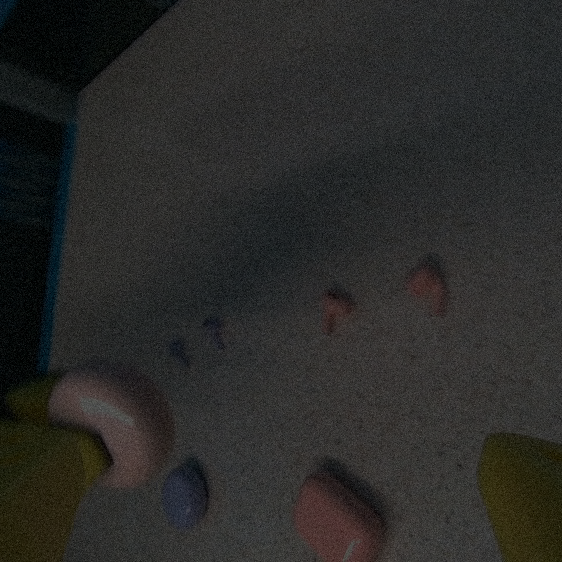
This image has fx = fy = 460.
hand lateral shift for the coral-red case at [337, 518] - right 0.037m
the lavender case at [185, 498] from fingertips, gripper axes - left 0.074m / down 0.254m / forward 0.193m
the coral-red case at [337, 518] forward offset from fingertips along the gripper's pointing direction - 0.114m
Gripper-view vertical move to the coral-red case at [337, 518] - down
